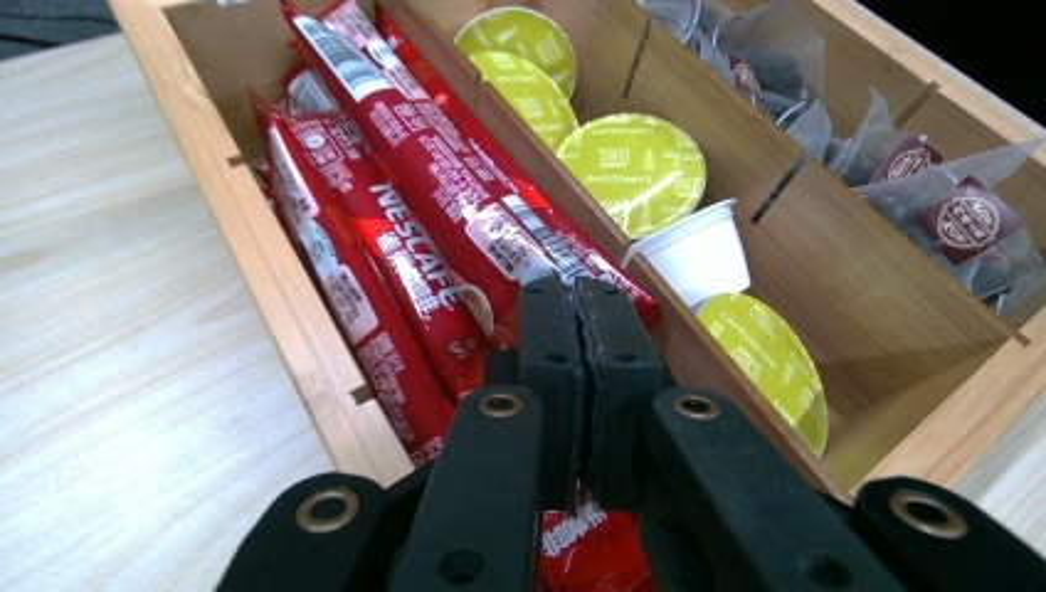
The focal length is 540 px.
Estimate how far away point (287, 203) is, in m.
0.13
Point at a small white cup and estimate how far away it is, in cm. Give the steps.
Position in the image: (694, 252)
Opposite edges: (674, 222), (705, 300)
Apparent span = sqrt((705 - 674)^2 + (300 - 222)^2) = 84 px
Actual span: about 2.5 cm
Distance = focal length * actual span / apparent span = 540 * 2.5 / 84 = 16.1 cm
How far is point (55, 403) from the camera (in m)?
0.17
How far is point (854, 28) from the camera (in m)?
0.19
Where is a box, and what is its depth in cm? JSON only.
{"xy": [921, 418], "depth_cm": 11.9}
